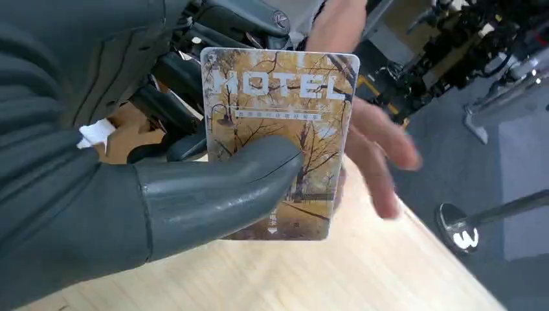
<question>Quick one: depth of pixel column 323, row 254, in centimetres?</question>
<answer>34cm</answer>
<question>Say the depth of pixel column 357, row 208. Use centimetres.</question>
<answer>41cm</answer>
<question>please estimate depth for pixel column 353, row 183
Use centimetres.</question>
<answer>43cm</answer>
